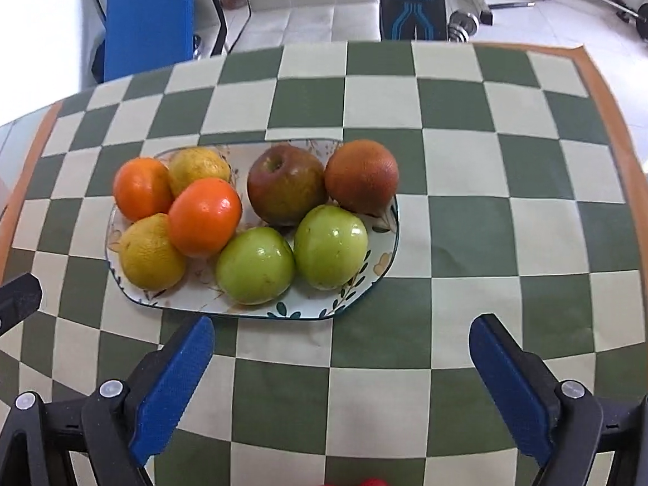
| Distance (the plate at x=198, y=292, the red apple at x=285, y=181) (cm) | 12.3 |
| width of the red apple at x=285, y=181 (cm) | 6.2 |
